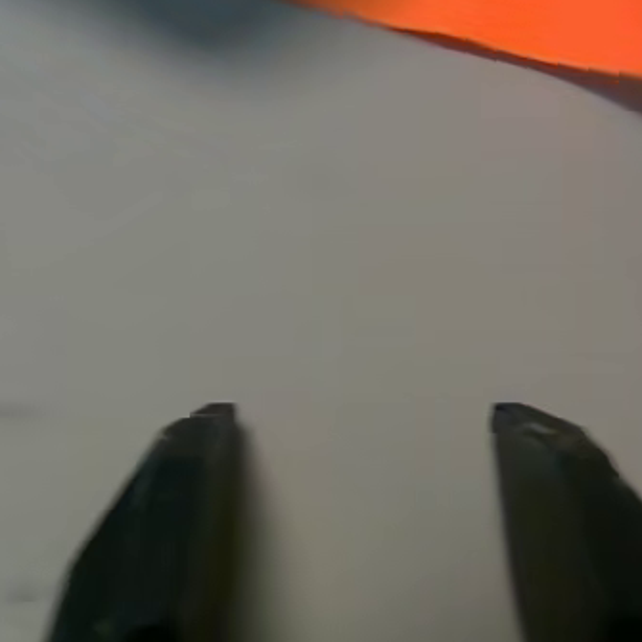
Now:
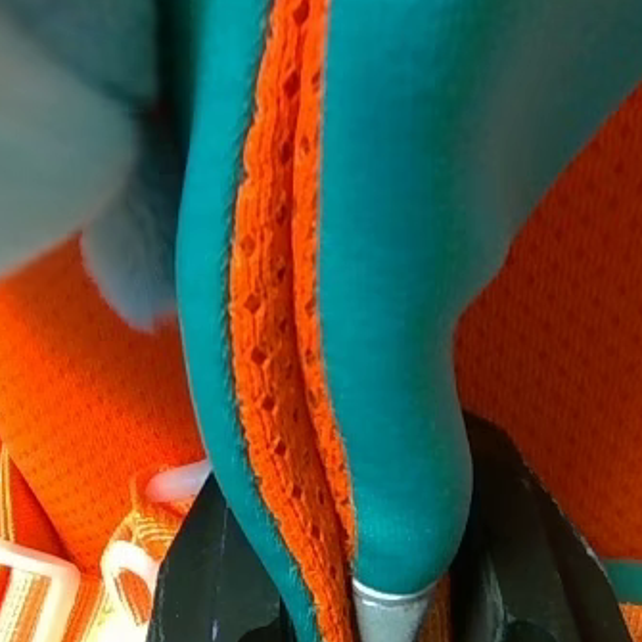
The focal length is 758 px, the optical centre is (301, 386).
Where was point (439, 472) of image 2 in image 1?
moved
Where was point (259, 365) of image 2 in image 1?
moved
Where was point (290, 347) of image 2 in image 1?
moved
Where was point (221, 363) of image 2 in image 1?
moved
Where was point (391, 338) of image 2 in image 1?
out of view
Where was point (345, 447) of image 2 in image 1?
moved
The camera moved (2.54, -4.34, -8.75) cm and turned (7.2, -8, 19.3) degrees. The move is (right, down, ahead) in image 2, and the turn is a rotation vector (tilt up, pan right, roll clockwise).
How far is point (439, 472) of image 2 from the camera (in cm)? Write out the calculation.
Same point in image 1: it moved, so can't triangulate
Depth by eye ~ 7.4 cm
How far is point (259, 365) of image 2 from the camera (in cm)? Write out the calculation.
Same point in image 1: it moved, so can't triangulate
Depth by eye ~ 6.7 cm
